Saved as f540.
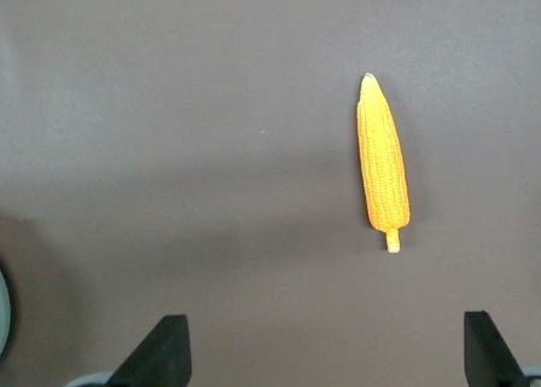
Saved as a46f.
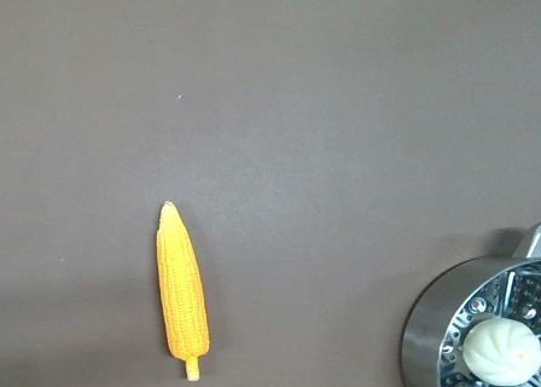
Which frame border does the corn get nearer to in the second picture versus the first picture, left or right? left
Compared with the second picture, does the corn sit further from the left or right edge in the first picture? left
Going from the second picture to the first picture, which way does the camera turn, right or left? left
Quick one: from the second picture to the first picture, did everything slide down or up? up
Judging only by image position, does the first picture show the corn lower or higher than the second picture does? higher
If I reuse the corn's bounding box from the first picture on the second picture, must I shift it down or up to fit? down
